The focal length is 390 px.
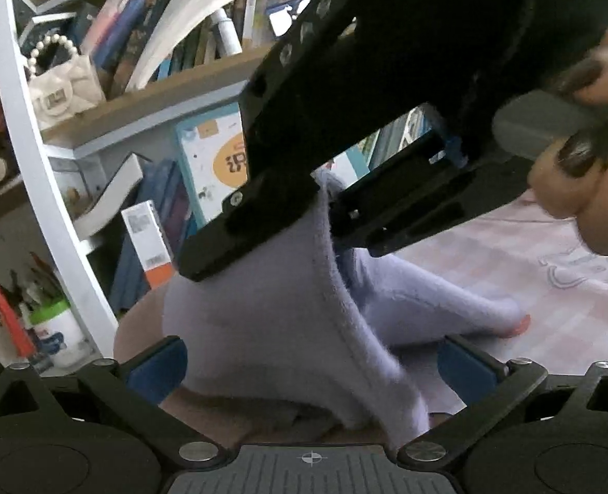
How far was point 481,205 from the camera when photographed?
0.142 meters

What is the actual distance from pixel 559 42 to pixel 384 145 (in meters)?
0.555

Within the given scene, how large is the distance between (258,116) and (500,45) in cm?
6.9

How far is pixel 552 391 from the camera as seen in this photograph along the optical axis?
0.073 meters

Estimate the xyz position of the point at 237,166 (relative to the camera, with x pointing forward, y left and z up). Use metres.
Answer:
(0.517, 0.091, 0.109)

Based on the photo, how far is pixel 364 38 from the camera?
85mm

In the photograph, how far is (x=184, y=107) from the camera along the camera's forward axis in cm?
56.9

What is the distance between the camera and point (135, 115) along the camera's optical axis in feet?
1.738

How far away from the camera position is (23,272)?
24.52 inches

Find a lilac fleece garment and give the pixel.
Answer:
(292, 327)

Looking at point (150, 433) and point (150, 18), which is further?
point (150, 18)

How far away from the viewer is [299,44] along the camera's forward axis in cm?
9.0

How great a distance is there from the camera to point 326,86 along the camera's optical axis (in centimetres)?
9.6

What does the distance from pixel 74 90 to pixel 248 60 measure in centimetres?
24.4

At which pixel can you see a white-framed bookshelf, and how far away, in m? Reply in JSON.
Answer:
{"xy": [38, 156], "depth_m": 0.410}

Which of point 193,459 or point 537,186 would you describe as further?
point 537,186

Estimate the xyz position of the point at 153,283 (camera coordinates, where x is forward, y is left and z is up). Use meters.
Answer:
(0.506, 0.208, -0.050)

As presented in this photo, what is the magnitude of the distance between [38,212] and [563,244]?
0.638 metres

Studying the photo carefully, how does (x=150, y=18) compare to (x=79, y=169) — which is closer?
(x=150, y=18)
